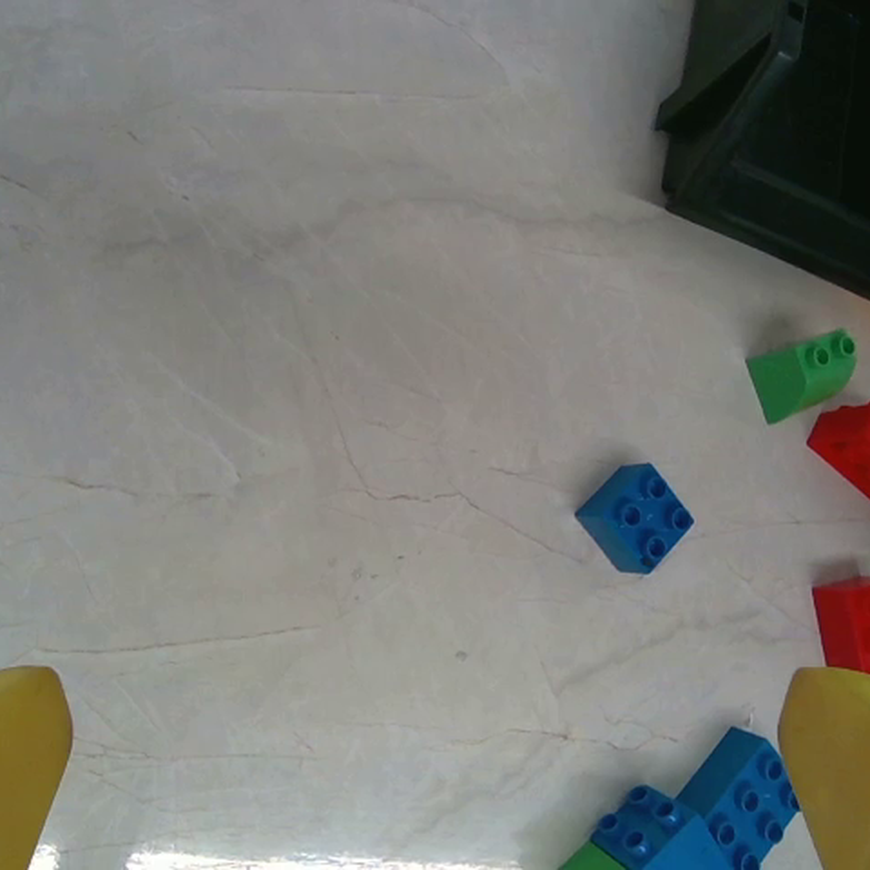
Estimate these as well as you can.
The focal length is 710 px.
[request] Suppose the camera were aimed squarely at the blue lego at (633, 517). Which way, right or left, should it pan to center the green brick at (798, 376)?
[reply] right
[request] Which vertical edge of the picture, left or right, is nearest to the blue lego at (633, 517)?
[reply] right
